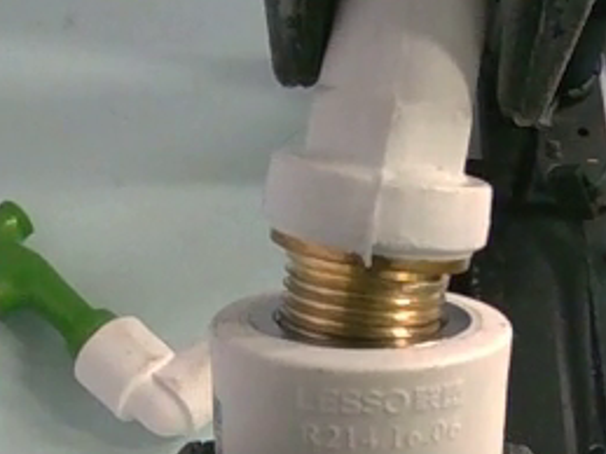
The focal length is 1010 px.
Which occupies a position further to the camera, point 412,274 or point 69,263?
point 69,263

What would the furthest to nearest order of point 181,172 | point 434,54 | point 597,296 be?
point 181,172, point 597,296, point 434,54

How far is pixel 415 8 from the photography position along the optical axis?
111mm

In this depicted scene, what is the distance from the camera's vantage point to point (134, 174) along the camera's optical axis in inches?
21.23

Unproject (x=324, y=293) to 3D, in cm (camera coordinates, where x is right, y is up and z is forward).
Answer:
(0.3, -0.8, 11.5)

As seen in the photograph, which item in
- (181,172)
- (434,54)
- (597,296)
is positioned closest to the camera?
(434,54)

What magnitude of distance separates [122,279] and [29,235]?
0.050 meters

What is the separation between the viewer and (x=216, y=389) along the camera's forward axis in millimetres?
123

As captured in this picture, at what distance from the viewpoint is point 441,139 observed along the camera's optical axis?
4.46 inches

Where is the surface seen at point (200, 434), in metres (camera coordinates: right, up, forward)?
(-0.046, -0.094, 0.452)

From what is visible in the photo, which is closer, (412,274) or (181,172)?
(412,274)

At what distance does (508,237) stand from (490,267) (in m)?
0.022

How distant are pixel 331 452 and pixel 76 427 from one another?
36.4cm

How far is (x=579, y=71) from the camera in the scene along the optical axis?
21.54 inches

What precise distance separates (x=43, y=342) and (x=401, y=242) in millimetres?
394

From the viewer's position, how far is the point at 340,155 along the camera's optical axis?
0.115 meters

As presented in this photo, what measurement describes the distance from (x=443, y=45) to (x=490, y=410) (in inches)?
1.68

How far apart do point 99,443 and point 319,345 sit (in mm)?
356

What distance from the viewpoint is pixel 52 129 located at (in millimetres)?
555

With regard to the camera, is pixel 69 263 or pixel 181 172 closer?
pixel 69 263

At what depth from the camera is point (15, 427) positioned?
0.453m

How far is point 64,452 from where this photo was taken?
0.447 m

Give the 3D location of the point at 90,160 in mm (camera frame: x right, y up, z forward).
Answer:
(-110, 33, 544)
